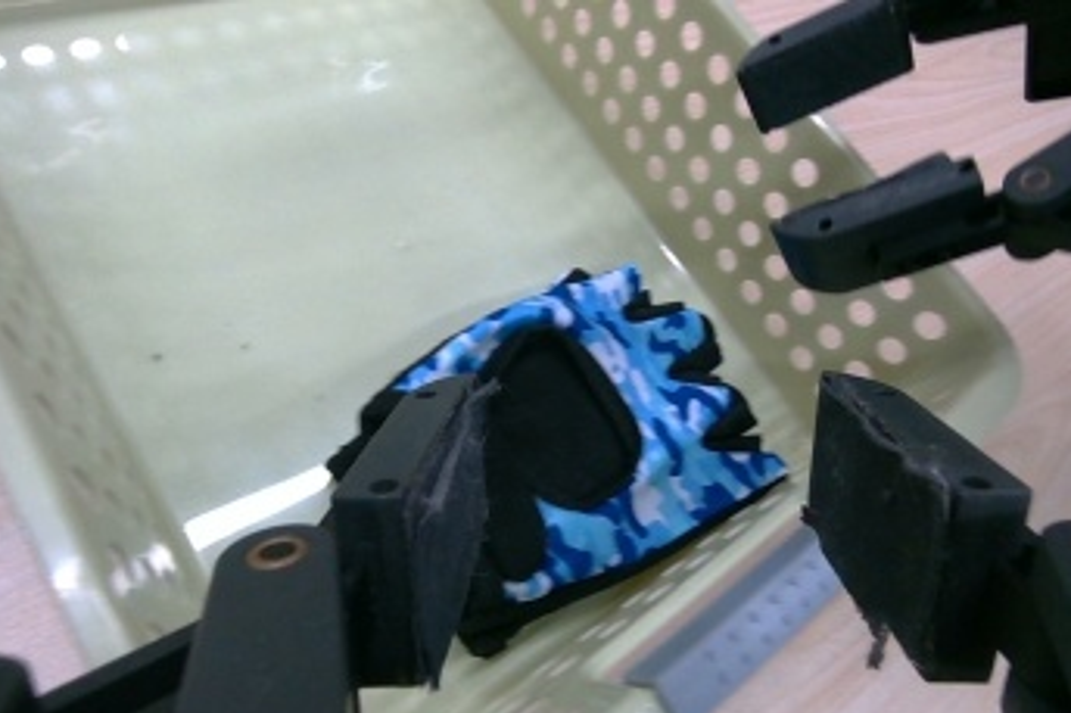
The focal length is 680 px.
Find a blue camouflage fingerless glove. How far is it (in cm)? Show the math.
Pixel: (627, 459)
Edges: (476, 326), (631, 574)
Apparent size = √((631 − 476)² + (574 − 326)²) = 292 px
Actual size ≈ 8.0 cm
Depth = focal length × actual size ÷ apparent size = 680 × 8.0 ÷ 292 = 18.6 cm
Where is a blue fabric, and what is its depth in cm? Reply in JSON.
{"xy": [692, 481], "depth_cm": 20.3}
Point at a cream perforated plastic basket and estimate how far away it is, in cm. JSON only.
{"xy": [259, 182], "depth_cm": 22.2}
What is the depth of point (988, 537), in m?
0.069
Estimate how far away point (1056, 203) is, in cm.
12.0
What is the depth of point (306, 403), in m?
0.196
